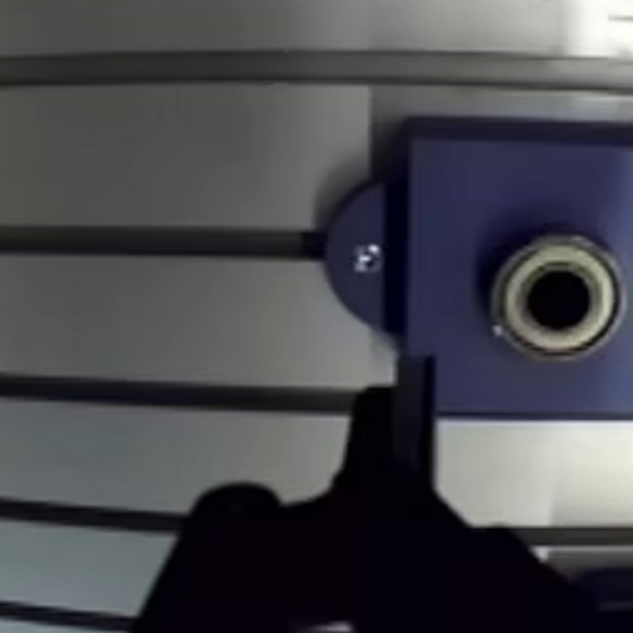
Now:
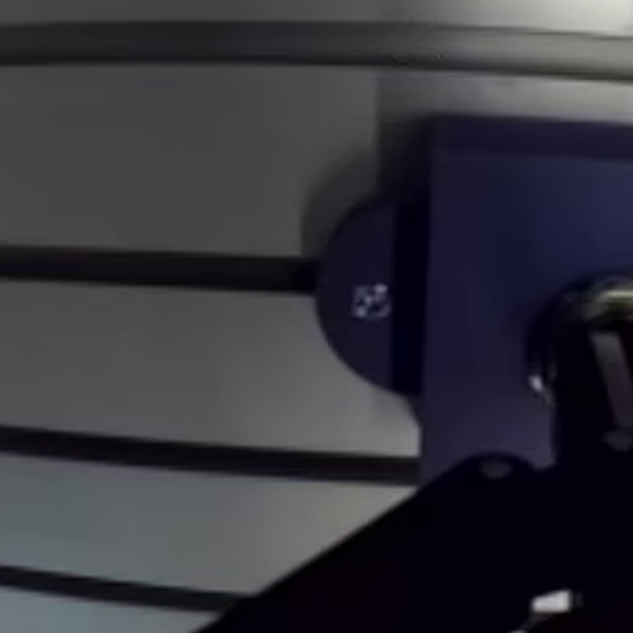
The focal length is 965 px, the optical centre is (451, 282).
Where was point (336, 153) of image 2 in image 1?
[337, 149]
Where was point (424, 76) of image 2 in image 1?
[404, 89]
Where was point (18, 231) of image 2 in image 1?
[82, 215]
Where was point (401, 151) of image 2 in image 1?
[386, 145]
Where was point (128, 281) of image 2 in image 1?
[171, 254]
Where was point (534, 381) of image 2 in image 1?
[492, 322]
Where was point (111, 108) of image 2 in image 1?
[160, 116]
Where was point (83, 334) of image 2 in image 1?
[133, 297]
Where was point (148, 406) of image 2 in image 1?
[185, 356]
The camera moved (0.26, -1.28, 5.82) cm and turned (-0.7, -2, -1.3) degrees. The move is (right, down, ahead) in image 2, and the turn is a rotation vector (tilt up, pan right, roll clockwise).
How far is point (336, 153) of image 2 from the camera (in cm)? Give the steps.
Match in image 1: (337, 149)
Lens distortion: small
Corrected for the turn = (337, 149) rotated by (0.7, 2, 1.3) degrees = (374, 135)
Disparity in x = 374 − 336 = 38 px
Pixels from centre = 374 − 451 = -77 px
Depth = (focal length × move right − pixels from centre × move ahead) / disparity = (965 × 0.26 − (-77) × 5.82) / 38 = (250.9 − (-448.14)) / 38 = 699.04 / 38 = 18.4 cm
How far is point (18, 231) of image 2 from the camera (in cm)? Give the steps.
Match in image 1: (82, 215)
Lens distortion: too large to triangulate
Depth ≈ 19.7 cm
